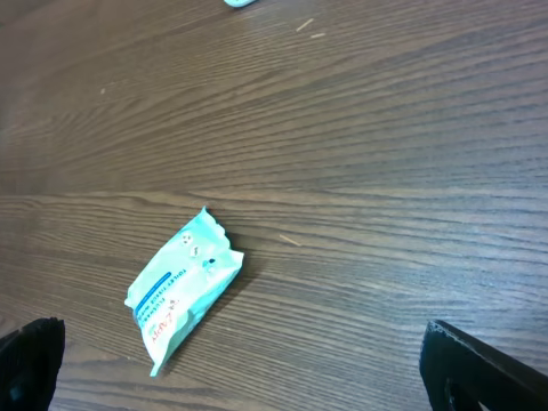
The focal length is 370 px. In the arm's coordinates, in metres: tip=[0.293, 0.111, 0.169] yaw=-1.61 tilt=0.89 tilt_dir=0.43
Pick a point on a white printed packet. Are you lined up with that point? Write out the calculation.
White printed packet: pixel (186, 277)
Spot straight below the gripper: (373, 336)
Error right in the image ≈ -0.137 m
Error up in the image ≈ 0.044 m
Image right, in the arm's axes = (cos(yaw), sin(yaw)) = (cos(-1.61), sin(-1.61)) = (-0.039, -0.999)
Image up, in the arm's axes = (-sin(yaw), cos(yaw)) = (0.999, -0.039)
Move = error right × image right + error up × image up = -0.137 × (-0.039, -0.999) + 0.044 × (0.999, -0.039) = (0.049, 0.135) m
Target = tip + move = (0.293, 0.111) + (0.049, 0.135) = (0.342, 0.246) m
Distance to move = √(0.049² + 0.135²) = 0.144 m
Lined up (within 0.02 m)? 0.144 ≥ 0.02, so no
